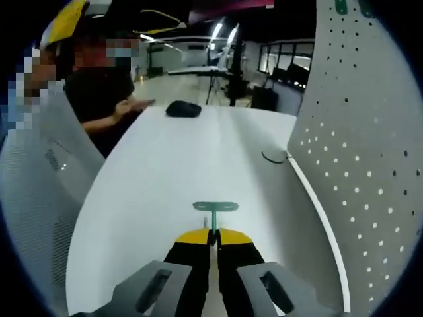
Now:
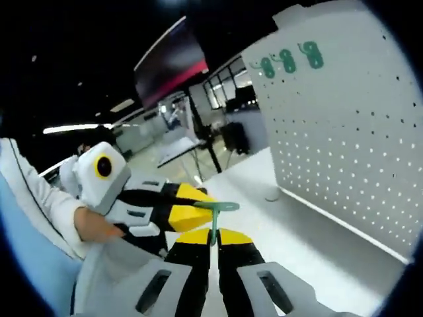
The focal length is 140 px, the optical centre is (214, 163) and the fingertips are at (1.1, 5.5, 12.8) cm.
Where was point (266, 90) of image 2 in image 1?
[331, 24]
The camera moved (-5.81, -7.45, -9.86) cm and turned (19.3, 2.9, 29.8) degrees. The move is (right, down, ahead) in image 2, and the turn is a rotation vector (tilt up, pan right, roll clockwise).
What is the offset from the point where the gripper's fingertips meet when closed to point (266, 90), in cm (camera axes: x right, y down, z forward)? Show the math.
Match in image 1: (331, 24)
Lens distortion: too large to triangulate
Estimated depth: about 24.3 cm
Right of the camera: about 10.6 cm
Down from the camera: about -14.9 cm
Offset = (right, down, depth) - fingertips = (10.6, -14.9, 24.3) - (1.1, 5.5, 12.8) = (9.5, -20.4, 11.5) cm
Would closing now pinch that exact spot? no
